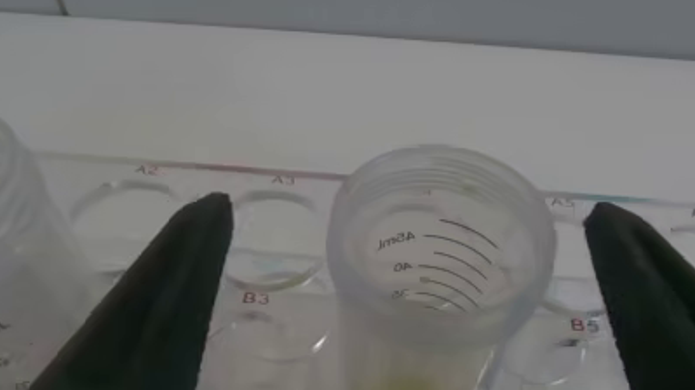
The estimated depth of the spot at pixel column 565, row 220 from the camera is 236 millimeters.
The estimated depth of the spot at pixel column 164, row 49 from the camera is 320 millimeters.
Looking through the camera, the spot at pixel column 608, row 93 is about 296 millimeters away.
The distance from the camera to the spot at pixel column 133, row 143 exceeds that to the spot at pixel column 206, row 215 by 166 millimeters.
